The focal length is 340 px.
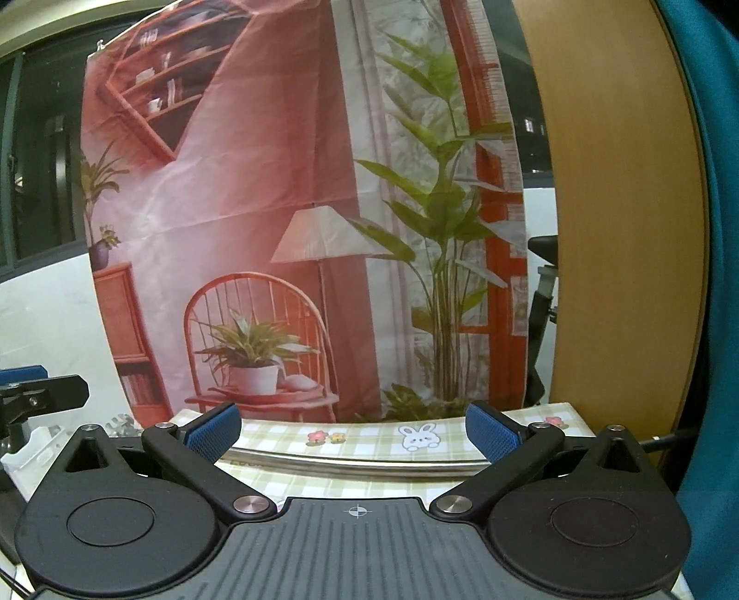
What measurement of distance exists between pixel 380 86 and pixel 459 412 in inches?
33.23

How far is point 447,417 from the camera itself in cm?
88.0

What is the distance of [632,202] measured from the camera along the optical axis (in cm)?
41.8

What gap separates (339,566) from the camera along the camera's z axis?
0.142 feet

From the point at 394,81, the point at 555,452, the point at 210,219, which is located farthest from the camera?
the point at 210,219

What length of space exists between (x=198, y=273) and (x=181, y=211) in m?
0.174

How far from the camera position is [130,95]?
0.699 m

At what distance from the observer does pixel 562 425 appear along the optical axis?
0.564 m

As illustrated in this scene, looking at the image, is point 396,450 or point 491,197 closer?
point 396,450

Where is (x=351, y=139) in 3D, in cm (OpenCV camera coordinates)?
(-1.0, -42.1, 71.4)

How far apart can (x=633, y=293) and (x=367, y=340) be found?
2.012 feet

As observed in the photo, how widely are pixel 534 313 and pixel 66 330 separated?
6.137ft

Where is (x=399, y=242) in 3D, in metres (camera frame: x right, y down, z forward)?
(0.100, -0.187, 0.777)

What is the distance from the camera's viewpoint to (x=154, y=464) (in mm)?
76

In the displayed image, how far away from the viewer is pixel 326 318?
848mm

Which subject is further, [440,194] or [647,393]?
[440,194]

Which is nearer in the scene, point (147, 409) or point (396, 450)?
point (396, 450)

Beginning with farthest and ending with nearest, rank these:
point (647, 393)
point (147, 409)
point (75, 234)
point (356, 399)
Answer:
point (75, 234) > point (147, 409) > point (356, 399) > point (647, 393)

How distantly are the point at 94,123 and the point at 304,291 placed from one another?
91.6 centimetres

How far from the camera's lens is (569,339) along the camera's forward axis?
0.611 m

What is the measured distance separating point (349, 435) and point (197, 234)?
620 millimetres

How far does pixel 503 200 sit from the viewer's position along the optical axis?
722 millimetres

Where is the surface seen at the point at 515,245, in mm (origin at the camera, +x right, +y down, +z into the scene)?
(379, -185, 749)
